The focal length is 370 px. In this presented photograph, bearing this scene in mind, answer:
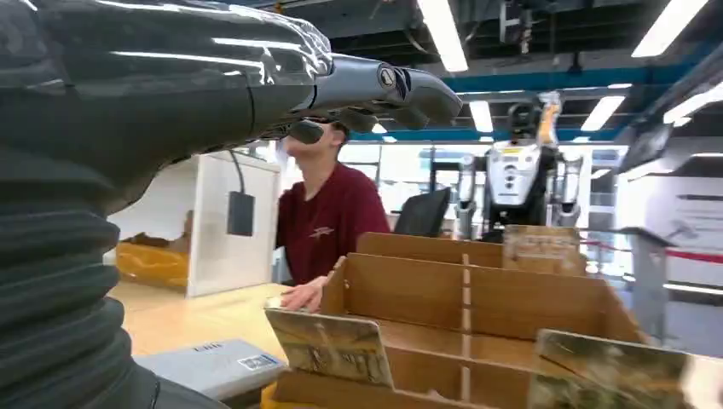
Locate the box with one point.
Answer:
(477,298)

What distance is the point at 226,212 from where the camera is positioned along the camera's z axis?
2.157 feet
